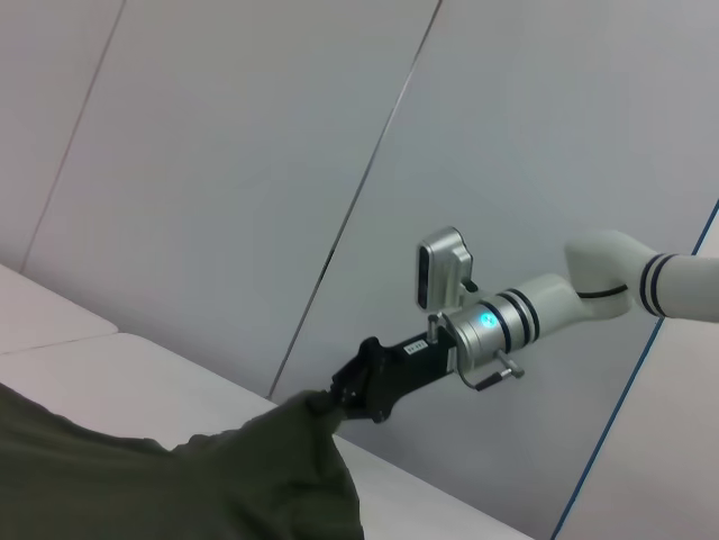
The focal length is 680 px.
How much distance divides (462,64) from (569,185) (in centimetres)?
18.5

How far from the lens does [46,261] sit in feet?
2.972

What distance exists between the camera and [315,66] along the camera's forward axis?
831mm

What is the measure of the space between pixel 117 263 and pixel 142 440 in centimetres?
37.3

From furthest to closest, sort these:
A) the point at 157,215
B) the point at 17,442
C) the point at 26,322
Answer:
the point at 157,215 → the point at 26,322 → the point at 17,442

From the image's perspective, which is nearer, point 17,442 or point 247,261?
point 17,442

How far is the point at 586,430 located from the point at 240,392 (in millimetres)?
399

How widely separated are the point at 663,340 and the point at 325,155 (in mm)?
441

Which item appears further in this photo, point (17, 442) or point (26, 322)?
point (26, 322)

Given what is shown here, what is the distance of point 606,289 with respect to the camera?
644 mm

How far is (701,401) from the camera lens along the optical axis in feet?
2.501

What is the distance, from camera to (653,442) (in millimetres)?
772

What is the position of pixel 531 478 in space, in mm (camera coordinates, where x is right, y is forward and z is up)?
(205, 787, -234)

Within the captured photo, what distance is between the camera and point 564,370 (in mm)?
778

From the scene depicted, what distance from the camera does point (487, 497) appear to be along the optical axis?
0.798 meters

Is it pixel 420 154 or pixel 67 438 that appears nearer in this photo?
pixel 67 438

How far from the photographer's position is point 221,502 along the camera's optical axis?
0.498 metres

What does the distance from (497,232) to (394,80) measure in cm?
21.6

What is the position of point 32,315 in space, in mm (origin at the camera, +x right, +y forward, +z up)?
(-359, 774, -47)

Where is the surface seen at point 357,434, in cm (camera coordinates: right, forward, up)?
(0.7, 82.8, -19.4)

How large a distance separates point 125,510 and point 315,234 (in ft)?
1.431

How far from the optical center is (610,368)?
76.9cm

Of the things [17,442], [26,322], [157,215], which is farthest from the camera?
[157,215]
